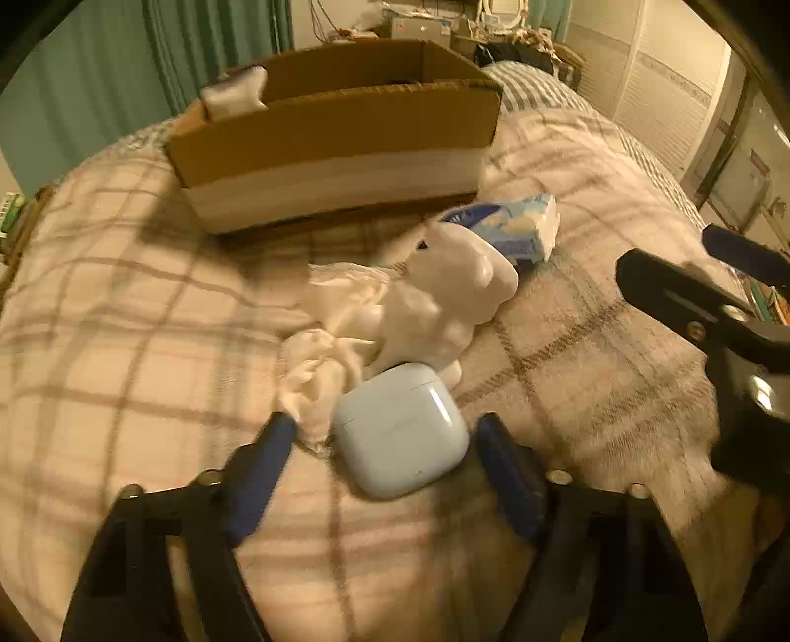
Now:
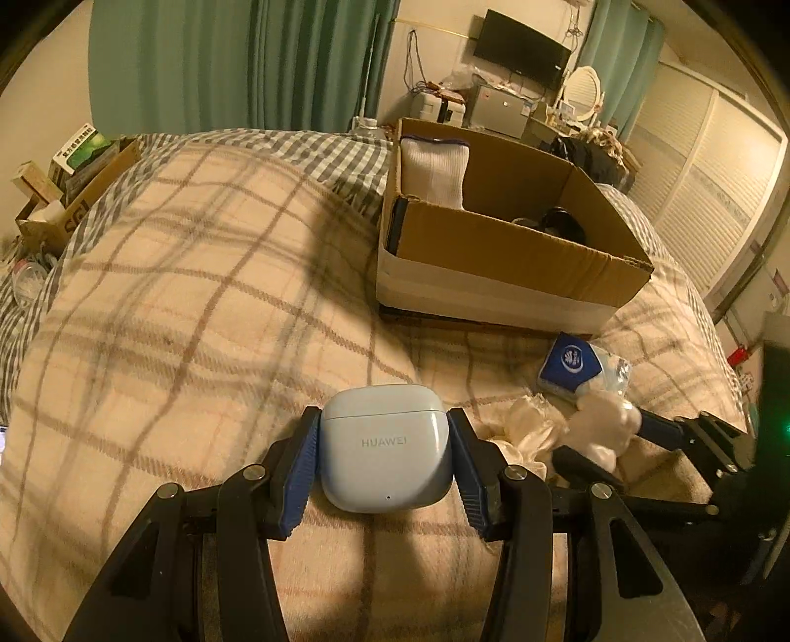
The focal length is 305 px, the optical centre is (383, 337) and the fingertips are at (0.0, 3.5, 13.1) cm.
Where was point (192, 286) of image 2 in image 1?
[59, 273]
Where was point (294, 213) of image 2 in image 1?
[144, 189]
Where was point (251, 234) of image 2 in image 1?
[105, 220]
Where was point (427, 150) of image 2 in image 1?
[223, 88]
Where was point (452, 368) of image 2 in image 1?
[290, 271]
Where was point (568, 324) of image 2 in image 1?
[424, 186]
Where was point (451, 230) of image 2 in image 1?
[221, 142]
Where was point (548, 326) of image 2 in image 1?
[401, 195]
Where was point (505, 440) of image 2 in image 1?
[317, 327]
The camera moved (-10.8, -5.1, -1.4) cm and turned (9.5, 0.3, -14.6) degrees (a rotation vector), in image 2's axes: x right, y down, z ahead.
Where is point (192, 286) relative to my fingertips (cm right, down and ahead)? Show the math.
In image 1: (59, 273)
Lens distortion: too large to triangulate
Depth ≈ 13.4 cm
Right of the camera ≈ -9.9 cm
Down from the camera ≈ -2.7 cm
Offset = (right, down, depth) - fingertips = (-9.9, -2.7, 13.4) - (0.0, 3.5, 13.1) = (-9.9, -6.2, 0.3) cm
Is that point where the fingertips would close? no
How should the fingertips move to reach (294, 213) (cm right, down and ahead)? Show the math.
In image 1: (144, 189)
Lens distortion: too large to triangulate
Depth ≈ 22.1 cm
Right of the camera ≈ -7.1 cm
Down from the camera ≈ -9.9 cm
Offset = (right, down, depth) - fingertips = (-7.1, -9.9, 22.1) - (0.0, 3.5, 13.1) = (-7.1, -13.4, 9.0) cm
Is that point where the fingertips would close? no
